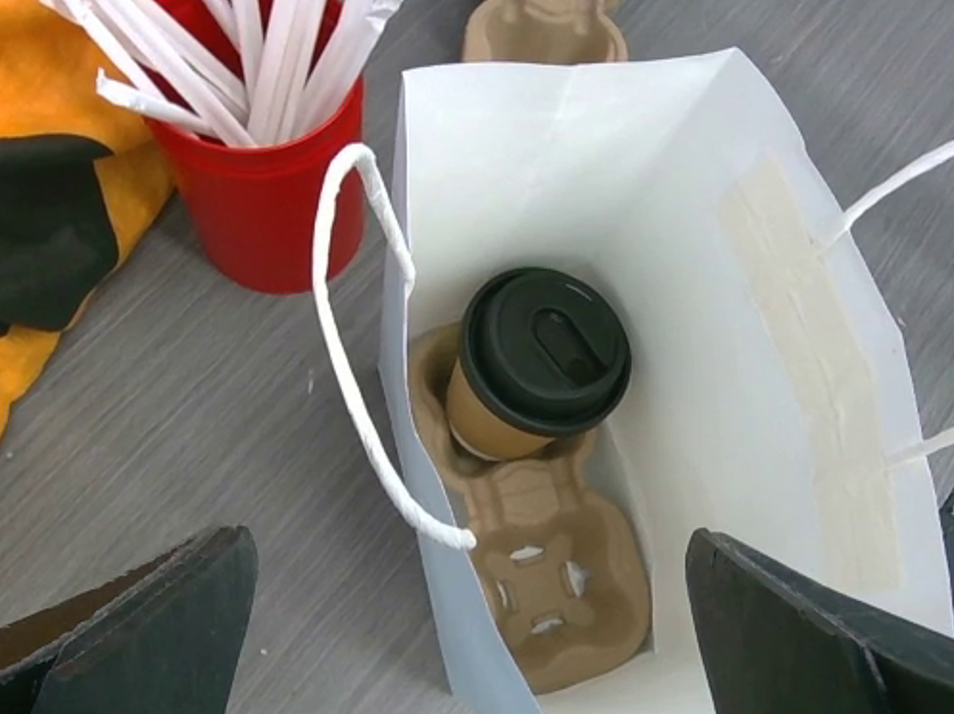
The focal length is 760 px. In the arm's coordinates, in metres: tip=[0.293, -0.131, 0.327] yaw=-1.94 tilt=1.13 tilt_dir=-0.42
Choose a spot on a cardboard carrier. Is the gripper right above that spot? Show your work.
Cardboard carrier: pixel (546, 572)
Spot straight below the gripper: (411, 608)
Gap right in the picture ≈ 0.081 m
Gap up in the picture ≈ 0.022 m
Picture right, in the arm's axes = (cos(yaw), sin(yaw)) = (cos(-1.94), sin(-1.94)) = (-0.361, -0.933)
Picture up, in the arm's axes = (-sin(yaw), cos(yaw)) = (0.933, -0.361)
Move = gap right * picture right + gap up * picture up = 0.081 * (-0.361, -0.933) + 0.022 * (0.933, -0.361) = (-0.009, -0.084) m
New position = tip + move = (0.293, -0.131) + (-0.009, -0.084) = (0.284, -0.215) m
Length of the move = sqrt((-0.009)^2 + (-0.084)^2) = 0.084 m
Lined up (within 0.02 m)? 0.084 >= 0.02, so no
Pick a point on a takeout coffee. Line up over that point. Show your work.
Takeout coffee: pixel (540, 356)
Spot straight below the gripper: (411, 608)
Gap right in the picture ≈ 0.053 m
Gap up in the picture ≈ 0.110 m
Picture right, in the arm's axes = (cos(yaw), sin(yaw)) = (cos(-1.94), sin(-1.94)) = (-0.361, -0.933)
Picture up, in the arm's axes = (-sin(yaw), cos(yaw)) = (0.933, -0.361)
Move = gap right * picture right + gap up * picture up = 0.053 * (-0.361, -0.933) + 0.110 * (0.933, -0.361) = (0.083, -0.089) m
New position = tip + move = (0.293, -0.131) + (0.083, -0.089) = (0.376, -0.220) m
Length of the move = sqrt(0.083^2 + (-0.089)^2) = 0.122 m
Lined up before the move (within 0.02 m)? 0.122 >= 0.02, so no
